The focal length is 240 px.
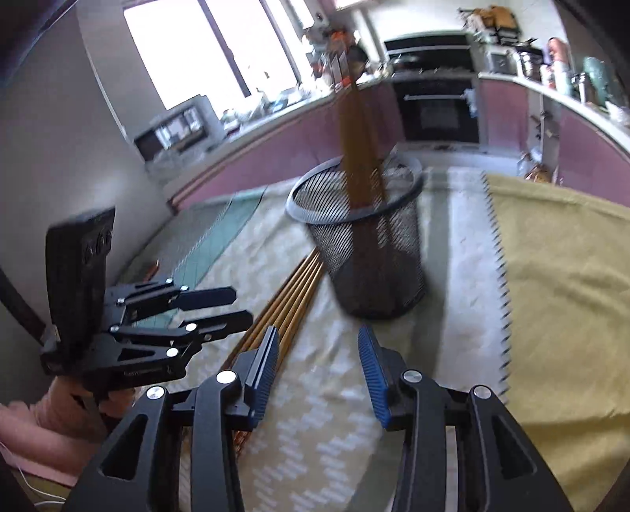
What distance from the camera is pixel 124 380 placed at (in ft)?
0.32

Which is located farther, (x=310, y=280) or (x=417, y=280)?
(x=310, y=280)

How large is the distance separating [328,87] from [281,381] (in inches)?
94.57

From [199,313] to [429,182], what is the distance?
326mm

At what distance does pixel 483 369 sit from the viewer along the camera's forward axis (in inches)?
4.74

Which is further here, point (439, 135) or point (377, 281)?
point (439, 135)

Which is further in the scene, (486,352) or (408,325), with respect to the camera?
(408,325)

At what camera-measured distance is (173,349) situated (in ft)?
0.39

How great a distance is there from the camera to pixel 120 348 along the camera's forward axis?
0.350ft

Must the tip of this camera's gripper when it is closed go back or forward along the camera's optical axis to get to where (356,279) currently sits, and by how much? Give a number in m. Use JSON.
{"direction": "forward", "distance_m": 0.026}

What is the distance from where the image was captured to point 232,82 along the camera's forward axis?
50.76 inches

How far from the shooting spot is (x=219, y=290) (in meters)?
0.20

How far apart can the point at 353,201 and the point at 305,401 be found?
0.480 ft

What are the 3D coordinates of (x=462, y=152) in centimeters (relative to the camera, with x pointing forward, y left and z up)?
(176.2, -136.3, 112.4)

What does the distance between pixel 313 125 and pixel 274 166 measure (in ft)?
1.26

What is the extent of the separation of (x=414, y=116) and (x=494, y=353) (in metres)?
2.38

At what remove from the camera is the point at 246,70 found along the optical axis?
1320mm

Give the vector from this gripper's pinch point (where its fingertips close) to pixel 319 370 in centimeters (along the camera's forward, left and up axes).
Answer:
(3.8, -0.1, -3.5)

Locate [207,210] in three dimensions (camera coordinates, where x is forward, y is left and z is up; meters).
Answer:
(0.477, 0.238, 0.134)

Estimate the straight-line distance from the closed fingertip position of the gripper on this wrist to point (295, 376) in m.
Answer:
0.06

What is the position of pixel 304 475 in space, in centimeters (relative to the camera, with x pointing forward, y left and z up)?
(11.4, 0.8, -12.9)

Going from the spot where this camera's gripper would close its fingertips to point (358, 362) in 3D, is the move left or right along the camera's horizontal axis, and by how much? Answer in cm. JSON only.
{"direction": "right", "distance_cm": 2.9}

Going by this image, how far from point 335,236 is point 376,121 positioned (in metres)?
2.09

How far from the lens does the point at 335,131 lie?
125.0cm

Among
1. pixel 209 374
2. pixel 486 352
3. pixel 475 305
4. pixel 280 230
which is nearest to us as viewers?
pixel 486 352

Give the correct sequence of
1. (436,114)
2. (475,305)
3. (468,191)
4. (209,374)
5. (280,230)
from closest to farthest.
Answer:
(475,305) < (209,374) < (468,191) < (280,230) < (436,114)

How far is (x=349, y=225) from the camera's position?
4.62 inches
